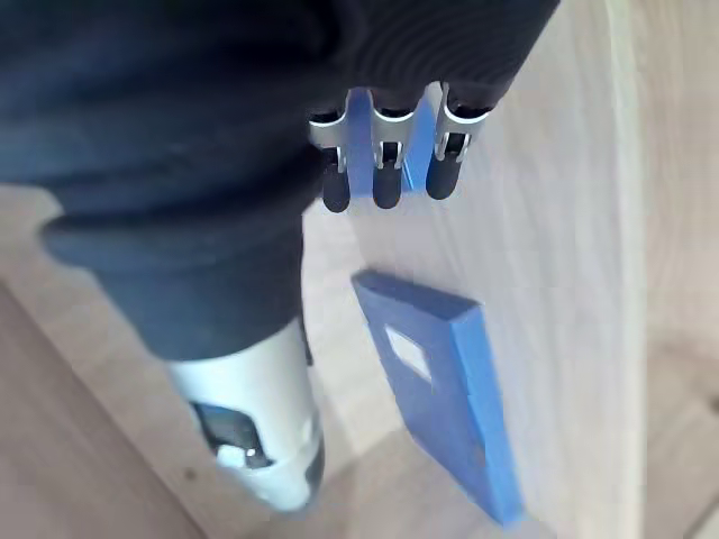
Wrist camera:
Is point <485, 401> less than 7 inches from the camera?

no

Depth to point <707, 403>, please.

~17.8 inches

What's the distance from my viewpoint to point <253, 468>?

~5.0 inches

is point <312, 259> closer than 30 inches to the camera

yes

Can you tell how far point <253, 384> is from the camera?

~4.1 inches

Say the depth of point <716, 298>.

~18.8 inches

